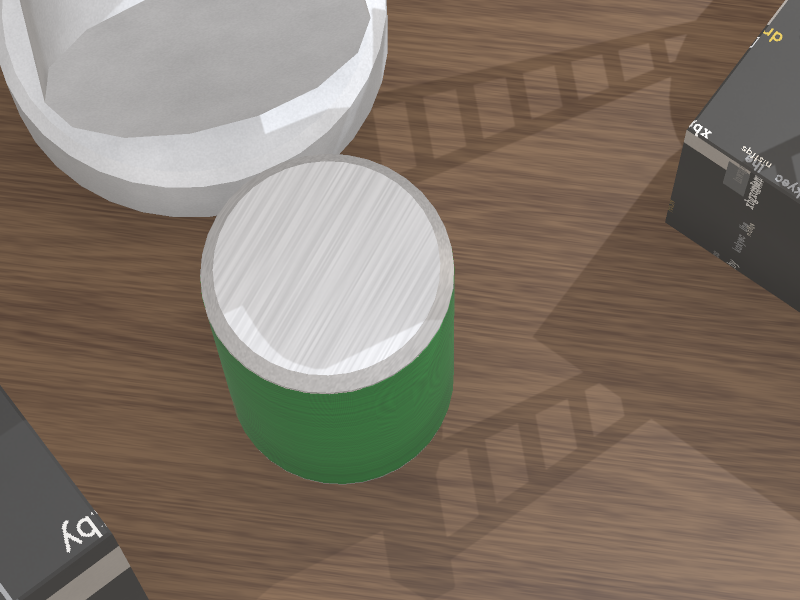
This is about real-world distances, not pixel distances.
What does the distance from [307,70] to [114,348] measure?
0.121 metres

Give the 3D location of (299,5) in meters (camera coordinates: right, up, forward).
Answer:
(-0.030, 0.087, 0.717)

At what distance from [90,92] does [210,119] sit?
5.3 centimetres

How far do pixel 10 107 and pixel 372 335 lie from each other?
20.8 centimetres

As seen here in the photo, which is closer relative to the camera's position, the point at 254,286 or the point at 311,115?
the point at 254,286

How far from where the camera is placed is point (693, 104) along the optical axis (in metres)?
0.836

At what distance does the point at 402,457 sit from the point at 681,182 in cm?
12.6

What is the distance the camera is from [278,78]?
2.492 ft

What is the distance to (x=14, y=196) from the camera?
2.720ft

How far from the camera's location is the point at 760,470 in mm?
792

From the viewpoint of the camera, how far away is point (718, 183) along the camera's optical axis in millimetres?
764

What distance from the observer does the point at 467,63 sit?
0.842 meters

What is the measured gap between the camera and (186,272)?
819mm

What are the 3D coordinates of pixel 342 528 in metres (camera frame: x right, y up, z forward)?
(-0.019, -0.074, 0.789)

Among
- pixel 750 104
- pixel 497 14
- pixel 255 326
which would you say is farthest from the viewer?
pixel 497 14

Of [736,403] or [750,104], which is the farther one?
[736,403]

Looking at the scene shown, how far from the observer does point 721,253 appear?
81.1 centimetres
